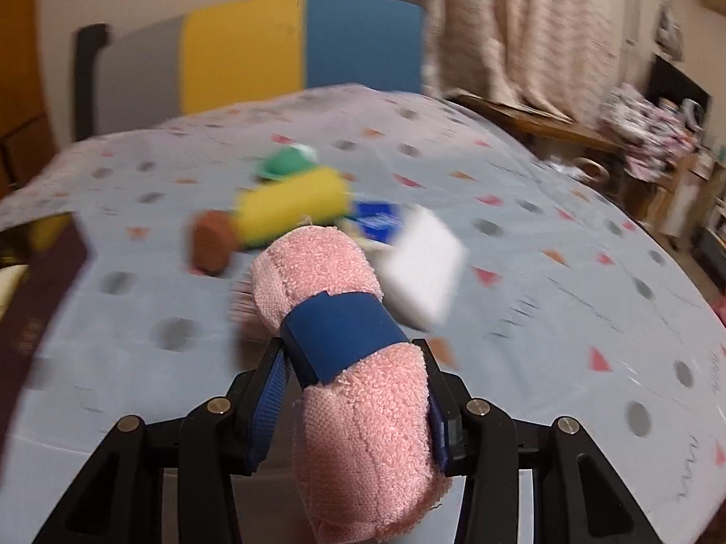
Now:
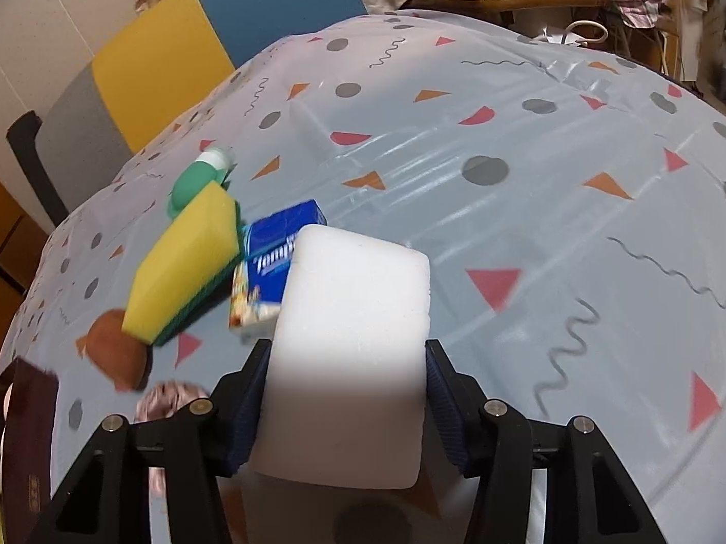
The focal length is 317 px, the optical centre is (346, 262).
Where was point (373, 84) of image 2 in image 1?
[427, 154]
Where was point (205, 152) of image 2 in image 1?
[297, 144]
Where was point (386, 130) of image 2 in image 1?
[431, 186]
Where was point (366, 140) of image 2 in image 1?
[416, 186]
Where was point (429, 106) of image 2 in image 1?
[460, 182]
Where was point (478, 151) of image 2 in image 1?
[484, 217]
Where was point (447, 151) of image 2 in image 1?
[467, 211]
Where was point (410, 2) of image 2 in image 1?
[459, 98]
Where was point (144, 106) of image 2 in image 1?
[212, 79]
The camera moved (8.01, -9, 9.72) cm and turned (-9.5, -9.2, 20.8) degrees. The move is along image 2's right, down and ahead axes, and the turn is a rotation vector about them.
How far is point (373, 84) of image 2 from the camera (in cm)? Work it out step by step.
Match in image 1: (427, 154)
Lens distortion: too large to triangulate
Depth ≈ 29.7 cm
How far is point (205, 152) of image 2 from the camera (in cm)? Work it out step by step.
Match in image 1: (297, 144)
Lens distortion: too large to triangulate
Depth ≈ 28.6 cm
